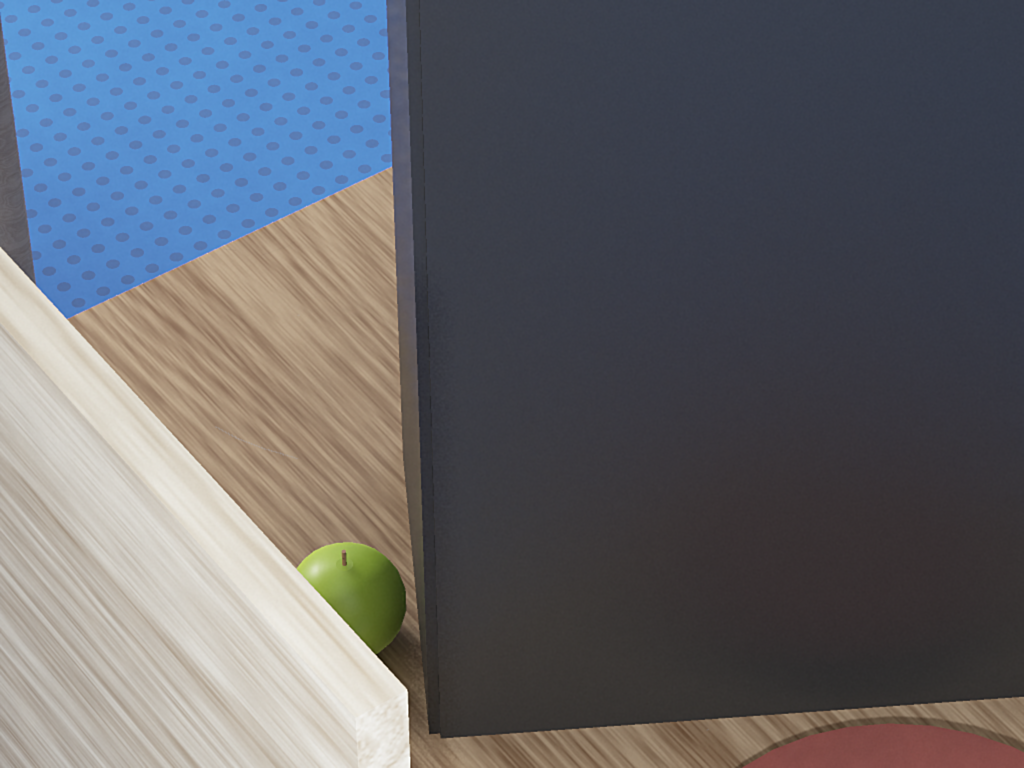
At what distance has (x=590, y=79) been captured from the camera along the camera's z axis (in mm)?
1603

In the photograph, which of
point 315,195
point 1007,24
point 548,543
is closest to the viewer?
point 1007,24

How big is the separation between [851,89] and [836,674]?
40.0 cm

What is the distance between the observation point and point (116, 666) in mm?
1348

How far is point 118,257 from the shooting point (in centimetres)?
313.6

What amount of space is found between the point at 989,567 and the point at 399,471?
0.37 m

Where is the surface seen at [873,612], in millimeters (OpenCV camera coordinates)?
(186, 118, 1871)

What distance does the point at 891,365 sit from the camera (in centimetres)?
174.5

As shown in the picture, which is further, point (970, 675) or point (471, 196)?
point (970, 675)

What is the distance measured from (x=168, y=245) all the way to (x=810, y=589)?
54.63 inches

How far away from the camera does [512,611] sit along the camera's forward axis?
184.5cm

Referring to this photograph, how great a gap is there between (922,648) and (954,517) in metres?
0.10

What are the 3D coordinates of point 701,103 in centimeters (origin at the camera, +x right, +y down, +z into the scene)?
(8.4, -12.5, 161.9)

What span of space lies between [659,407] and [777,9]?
0.25 m

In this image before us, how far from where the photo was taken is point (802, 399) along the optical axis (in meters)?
1.76

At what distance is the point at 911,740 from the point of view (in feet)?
6.19

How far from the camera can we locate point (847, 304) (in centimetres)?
171.4

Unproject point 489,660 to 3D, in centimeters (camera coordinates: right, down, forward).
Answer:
(-1.2, 14.2, 187.0)

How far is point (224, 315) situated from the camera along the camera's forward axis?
2142 mm

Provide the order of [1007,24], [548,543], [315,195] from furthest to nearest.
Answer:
[315,195], [548,543], [1007,24]

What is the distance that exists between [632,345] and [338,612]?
27.6 centimetres

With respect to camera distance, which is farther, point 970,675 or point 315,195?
point 315,195

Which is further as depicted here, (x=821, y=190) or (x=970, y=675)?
(x=970, y=675)
